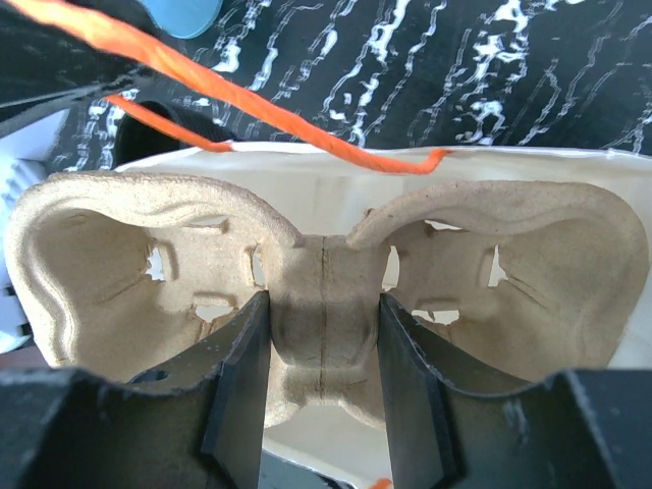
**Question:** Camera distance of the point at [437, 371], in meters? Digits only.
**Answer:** 0.077

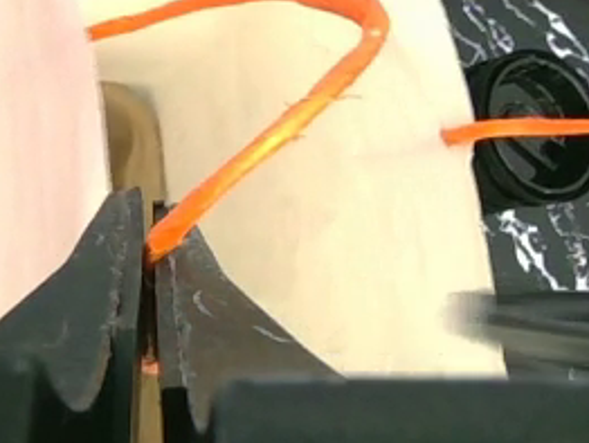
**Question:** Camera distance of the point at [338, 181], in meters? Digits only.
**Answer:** 0.285

